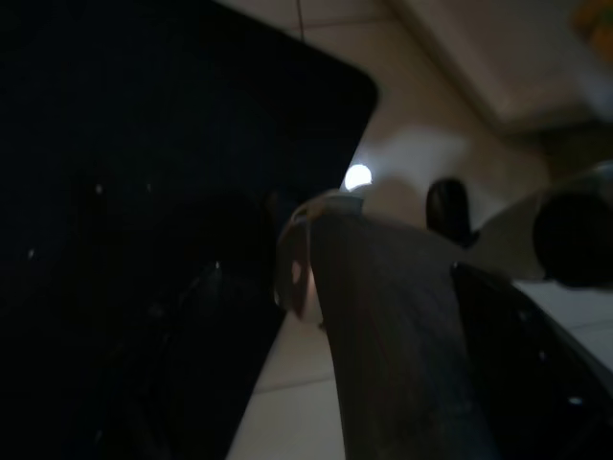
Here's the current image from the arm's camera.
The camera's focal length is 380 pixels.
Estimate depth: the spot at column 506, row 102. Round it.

57 cm

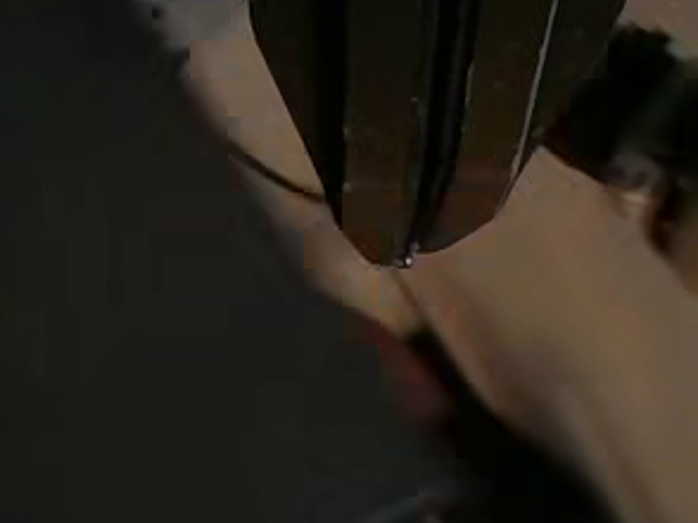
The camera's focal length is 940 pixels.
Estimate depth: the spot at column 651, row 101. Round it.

37 cm

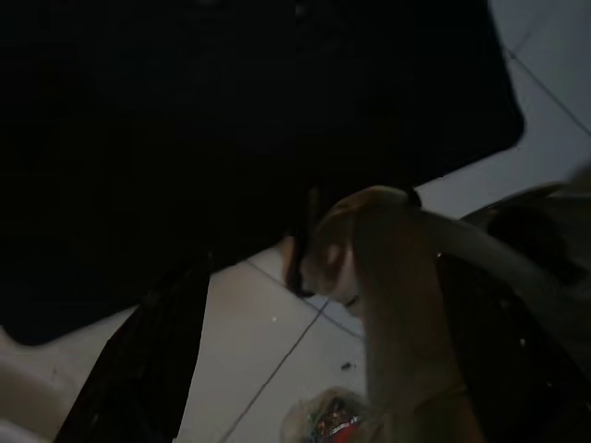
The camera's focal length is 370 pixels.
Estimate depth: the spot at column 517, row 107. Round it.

67 cm

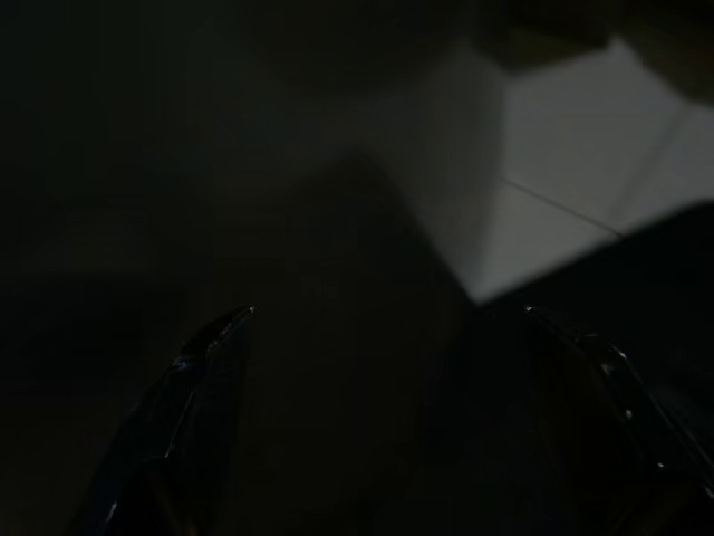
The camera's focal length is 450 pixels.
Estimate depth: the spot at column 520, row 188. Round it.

80 cm

